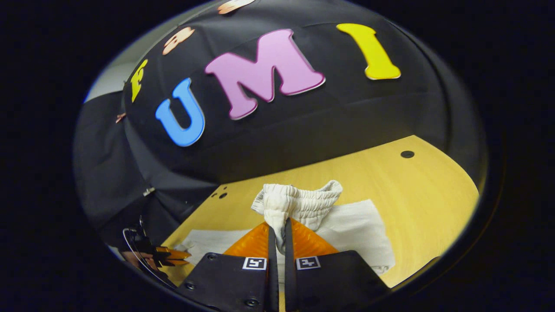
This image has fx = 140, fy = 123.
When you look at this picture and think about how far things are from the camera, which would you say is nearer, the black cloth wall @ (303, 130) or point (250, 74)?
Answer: point (250, 74)
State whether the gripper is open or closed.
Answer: Closed, or nearly so, on some fabric
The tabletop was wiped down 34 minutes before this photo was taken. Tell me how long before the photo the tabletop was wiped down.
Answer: 34 minutes
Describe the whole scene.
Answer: A wide, round fisheye view shows a gripper with orange fingers holding a bunched piece of off-white fabric over a light wooden table. Behind the table hangs black cloth decorated with large colourful letters, including a blue U, a pink M and a yellow I.
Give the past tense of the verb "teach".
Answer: Taught
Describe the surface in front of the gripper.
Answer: It is a light wood-coloured tabletop with a pale cloth on it.
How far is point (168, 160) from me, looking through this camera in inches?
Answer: roughly 24.7 in
